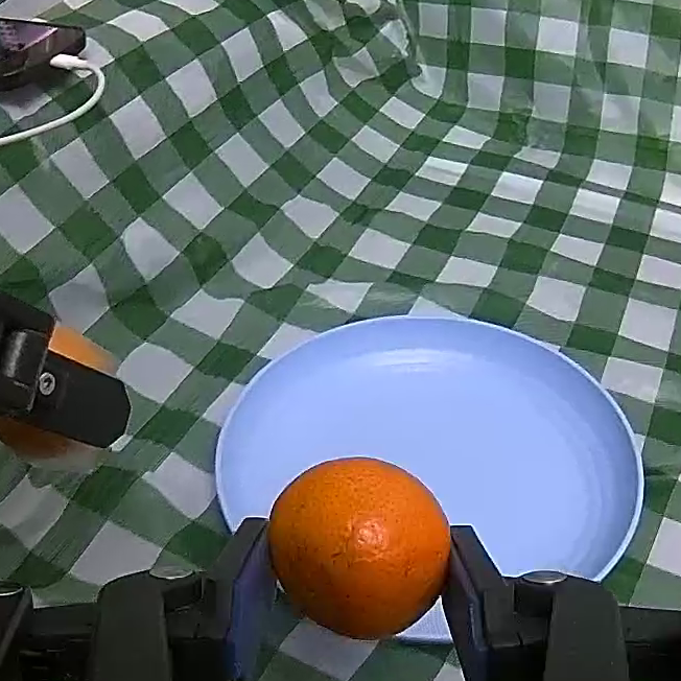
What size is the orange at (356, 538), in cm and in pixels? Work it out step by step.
Real span ≈ 3.2 cm
Edges: (310, 469), (411, 621)
Span in pixels = √((411 − 310)² + (621 − 469)²) = 182 px
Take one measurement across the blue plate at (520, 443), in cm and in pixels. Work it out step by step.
Real span ≈ 19.7 cm
Edges: (236, 404), (642, 473)
Span in pixels = √((642 − 236)² + (473 − 404)²) = 412 px
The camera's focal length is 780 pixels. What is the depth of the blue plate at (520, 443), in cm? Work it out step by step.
Distance = focal length × real span / span in pixels = 780 × 19.7 / 412 = 37.3 cm
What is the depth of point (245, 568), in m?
0.11
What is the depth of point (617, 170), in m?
0.59
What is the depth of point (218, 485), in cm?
33.5
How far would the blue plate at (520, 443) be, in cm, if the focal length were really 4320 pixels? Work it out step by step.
Distance = focal length × real span / span in pixels = 4320 × 19.7 / 412 = 206.6 cm
